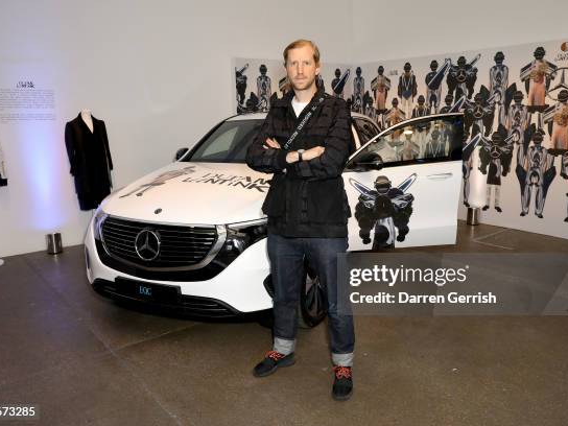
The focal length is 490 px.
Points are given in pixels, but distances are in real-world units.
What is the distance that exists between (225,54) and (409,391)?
5285 millimetres

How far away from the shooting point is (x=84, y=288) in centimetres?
421

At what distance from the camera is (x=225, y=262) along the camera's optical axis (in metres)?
2.74

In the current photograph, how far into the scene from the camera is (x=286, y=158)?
2278 mm

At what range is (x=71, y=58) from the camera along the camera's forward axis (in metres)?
5.40

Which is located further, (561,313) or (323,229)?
(561,313)

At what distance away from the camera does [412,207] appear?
386 cm

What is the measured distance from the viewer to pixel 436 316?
356cm

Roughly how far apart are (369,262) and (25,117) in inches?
153

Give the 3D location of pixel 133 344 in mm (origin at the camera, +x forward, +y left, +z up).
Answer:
(3170, 977, -849)

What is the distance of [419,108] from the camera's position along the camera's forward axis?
6.93 m

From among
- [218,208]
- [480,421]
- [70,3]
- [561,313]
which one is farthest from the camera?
[70,3]

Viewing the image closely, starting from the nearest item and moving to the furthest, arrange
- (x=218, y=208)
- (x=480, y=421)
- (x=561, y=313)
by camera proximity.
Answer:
(x=480, y=421) → (x=218, y=208) → (x=561, y=313)

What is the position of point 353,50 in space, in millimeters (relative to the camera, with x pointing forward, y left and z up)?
(8026, -1134, 2652)

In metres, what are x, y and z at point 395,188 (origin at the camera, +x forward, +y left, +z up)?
(3.72, -0.84, 0.19)

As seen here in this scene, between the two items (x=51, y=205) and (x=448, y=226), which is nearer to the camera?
(x=448, y=226)

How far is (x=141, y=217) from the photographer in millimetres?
2991

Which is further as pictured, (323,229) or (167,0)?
(167,0)

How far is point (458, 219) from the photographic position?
668 cm

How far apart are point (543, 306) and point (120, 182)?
468 cm

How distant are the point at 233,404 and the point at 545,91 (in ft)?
16.5

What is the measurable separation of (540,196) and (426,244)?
2588 mm

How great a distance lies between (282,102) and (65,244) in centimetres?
418
